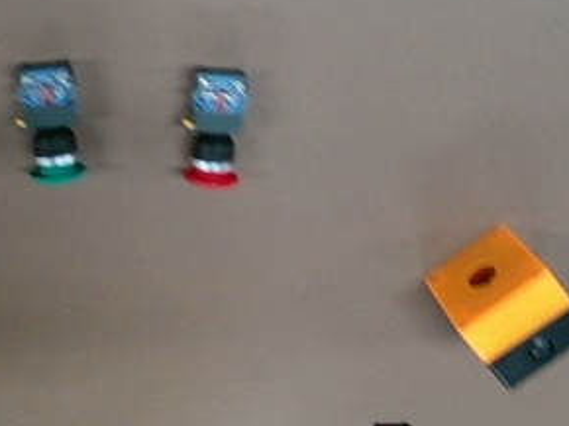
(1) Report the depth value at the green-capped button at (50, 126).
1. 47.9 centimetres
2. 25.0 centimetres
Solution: 1
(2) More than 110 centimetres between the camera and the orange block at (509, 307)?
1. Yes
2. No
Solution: 2
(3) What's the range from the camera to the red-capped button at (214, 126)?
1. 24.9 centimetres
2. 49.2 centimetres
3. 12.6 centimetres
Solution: 2
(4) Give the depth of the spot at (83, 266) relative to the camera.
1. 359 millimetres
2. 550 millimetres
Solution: 2
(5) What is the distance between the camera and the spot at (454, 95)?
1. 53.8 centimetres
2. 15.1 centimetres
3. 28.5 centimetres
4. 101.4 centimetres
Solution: 1
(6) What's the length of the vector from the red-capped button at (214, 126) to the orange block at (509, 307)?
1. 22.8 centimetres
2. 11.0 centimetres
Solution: 1
